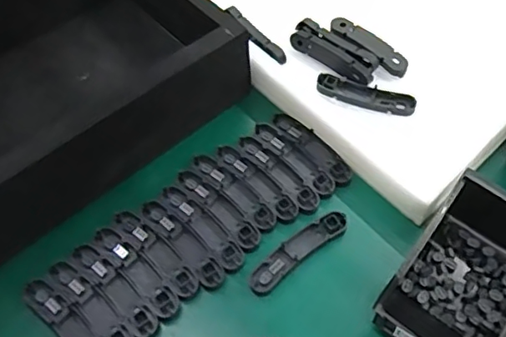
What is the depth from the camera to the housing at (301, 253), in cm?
57.1
